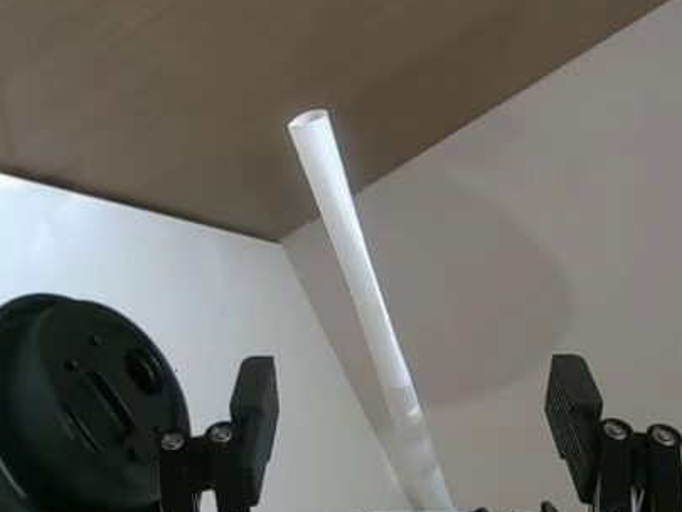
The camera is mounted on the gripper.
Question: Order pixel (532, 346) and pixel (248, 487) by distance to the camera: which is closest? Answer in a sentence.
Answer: Pixel (248, 487) is nearer.

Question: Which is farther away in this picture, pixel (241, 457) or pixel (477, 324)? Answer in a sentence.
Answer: It's pixel (477, 324).

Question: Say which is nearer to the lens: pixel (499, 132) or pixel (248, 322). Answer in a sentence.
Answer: Pixel (248, 322) is closer to the camera.

